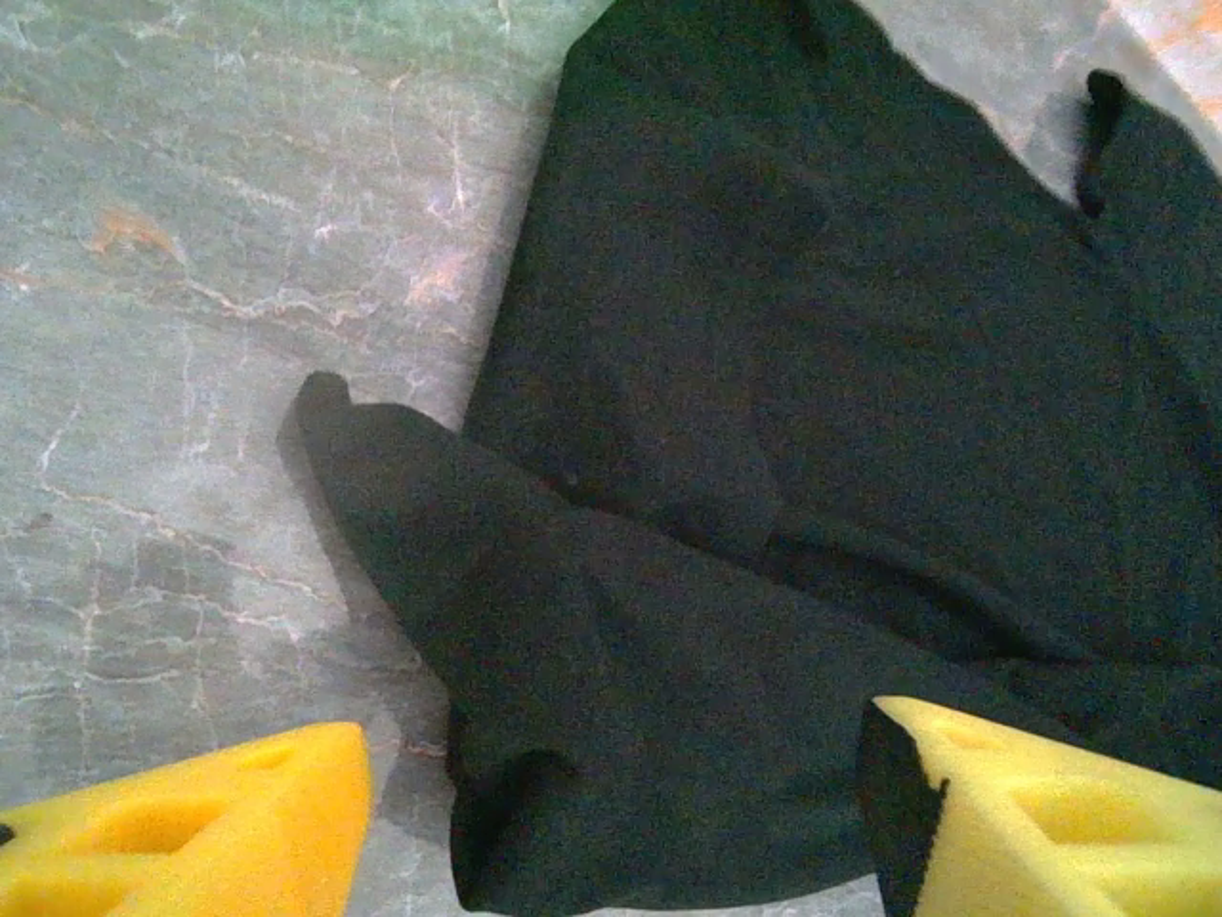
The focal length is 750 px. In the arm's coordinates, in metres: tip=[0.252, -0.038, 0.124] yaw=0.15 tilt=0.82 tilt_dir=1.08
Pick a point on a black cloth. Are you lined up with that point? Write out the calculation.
Black cloth: pixel (842, 421)
Where the gripper would land if it went straight down: (371, 665)
Gap right in the image ≈ 0.174 m
Gap up in the image ≈ 0.082 m
Image right, in the arm's axes = (cos(yaw), sin(yaw)) = (cos(0.15), sin(0.15)) = (0.989, 0.149)
Image up, in the arm's axes = (-sin(yaw), cos(yaw)) = (-0.149, 0.989)
Move = gap right × image right + gap up × image up = 0.174 × (0.989, 0.149) + 0.082 × (-0.149, 0.989) = (0.160, 0.107) m
New position = tip + move = (0.252, -0.038) + (0.160, 0.107) = (0.412, 0.069) m
Distance to move = √(0.160² + 0.107²) = 0.192 m
Lined up (within 0.02 m)? 0.192 ≥ 0.02, so no
